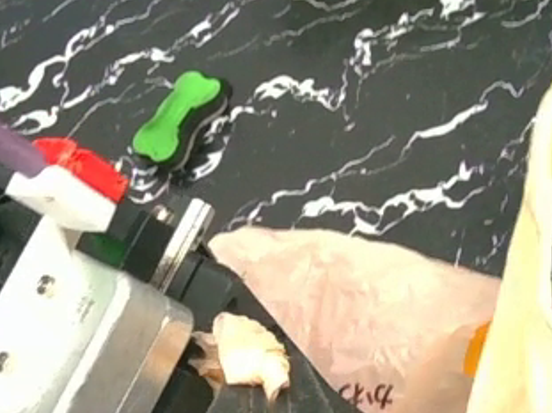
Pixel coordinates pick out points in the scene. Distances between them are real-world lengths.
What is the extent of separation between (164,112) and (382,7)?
0.18 meters

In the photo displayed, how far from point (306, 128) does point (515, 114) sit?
13.9 cm

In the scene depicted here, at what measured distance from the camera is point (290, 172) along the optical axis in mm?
523

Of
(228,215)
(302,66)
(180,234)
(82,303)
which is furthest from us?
(302,66)

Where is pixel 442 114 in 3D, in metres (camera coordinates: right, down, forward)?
(0.111, -0.060, 0.517)

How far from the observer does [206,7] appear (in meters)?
0.62

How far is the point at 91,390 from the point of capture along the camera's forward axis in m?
0.17

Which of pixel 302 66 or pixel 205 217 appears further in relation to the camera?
pixel 302 66

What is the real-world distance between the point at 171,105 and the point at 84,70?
0.11 meters

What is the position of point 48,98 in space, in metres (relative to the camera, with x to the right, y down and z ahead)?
(-0.178, -0.084, 0.614)

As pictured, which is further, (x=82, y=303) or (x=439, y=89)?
(x=439, y=89)

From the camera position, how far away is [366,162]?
51.2cm

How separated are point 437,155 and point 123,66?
10.18 inches

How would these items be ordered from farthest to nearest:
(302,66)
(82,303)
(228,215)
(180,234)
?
1. (302,66)
2. (228,215)
3. (180,234)
4. (82,303)

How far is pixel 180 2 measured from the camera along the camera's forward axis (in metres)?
0.63

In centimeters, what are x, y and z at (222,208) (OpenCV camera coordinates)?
(-3.6, 0.2, 52.2)

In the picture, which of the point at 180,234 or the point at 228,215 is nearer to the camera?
the point at 180,234

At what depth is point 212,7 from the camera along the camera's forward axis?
0.62 meters

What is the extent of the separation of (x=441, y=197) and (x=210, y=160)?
0.535ft

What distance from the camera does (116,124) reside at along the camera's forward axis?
0.58 meters

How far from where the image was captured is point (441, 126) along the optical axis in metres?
0.51

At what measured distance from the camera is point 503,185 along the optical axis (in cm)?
48.0

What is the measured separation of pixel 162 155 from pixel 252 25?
0.14 meters
